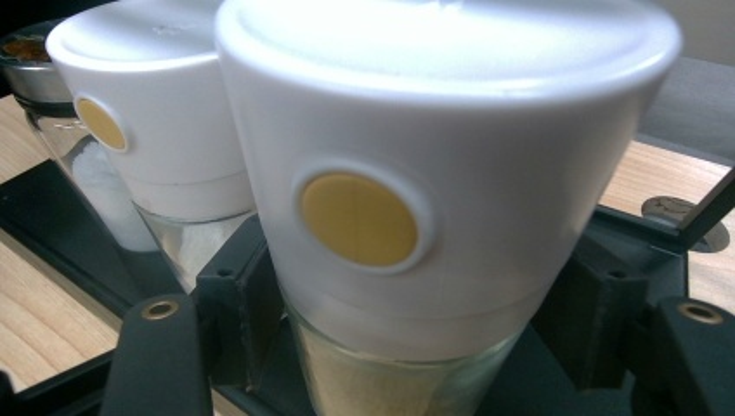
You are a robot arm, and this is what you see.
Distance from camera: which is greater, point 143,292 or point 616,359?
point 143,292
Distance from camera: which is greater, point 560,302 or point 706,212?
point 706,212
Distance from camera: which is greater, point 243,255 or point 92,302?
point 92,302
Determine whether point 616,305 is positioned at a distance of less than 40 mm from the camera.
nope
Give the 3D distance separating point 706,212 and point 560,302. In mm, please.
183 mm
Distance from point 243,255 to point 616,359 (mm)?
75 mm
